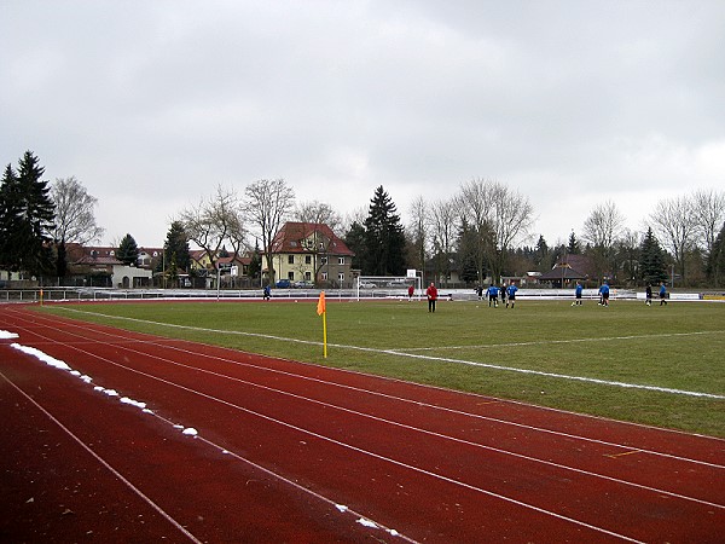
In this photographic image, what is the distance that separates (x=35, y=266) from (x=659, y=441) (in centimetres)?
7498

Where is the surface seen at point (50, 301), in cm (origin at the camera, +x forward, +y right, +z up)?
(5397, -2760, -262)

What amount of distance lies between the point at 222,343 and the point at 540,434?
43.6ft

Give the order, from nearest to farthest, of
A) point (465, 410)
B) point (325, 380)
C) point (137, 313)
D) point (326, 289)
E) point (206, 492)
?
point (206, 492) < point (465, 410) < point (325, 380) < point (137, 313) < point (326, 289)

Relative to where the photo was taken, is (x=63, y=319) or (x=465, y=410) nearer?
(x=465, y=410)

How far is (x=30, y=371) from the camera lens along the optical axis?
1352 centimetres

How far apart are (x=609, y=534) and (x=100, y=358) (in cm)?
1409

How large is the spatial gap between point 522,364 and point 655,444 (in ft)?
22.6

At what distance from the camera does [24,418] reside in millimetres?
8906

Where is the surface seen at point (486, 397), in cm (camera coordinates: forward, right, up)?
(1061, 215, -217)

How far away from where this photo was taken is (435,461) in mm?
6797

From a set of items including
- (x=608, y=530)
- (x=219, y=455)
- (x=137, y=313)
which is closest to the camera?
(x=608, y=530)

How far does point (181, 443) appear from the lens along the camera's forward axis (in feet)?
24.7

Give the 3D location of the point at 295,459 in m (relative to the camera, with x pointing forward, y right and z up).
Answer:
(6.82, -0.75, -2.10)

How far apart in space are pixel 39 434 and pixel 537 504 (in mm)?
6307

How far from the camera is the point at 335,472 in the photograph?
6.41m

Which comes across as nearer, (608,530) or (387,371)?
(608,530)

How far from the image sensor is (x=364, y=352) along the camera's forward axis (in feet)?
56.0

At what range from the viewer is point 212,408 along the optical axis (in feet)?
31.6

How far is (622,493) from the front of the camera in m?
5.78

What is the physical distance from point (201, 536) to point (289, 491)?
3.81 ft

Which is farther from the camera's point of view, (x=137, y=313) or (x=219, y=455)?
(x=137, y=313)

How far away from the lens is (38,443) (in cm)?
756
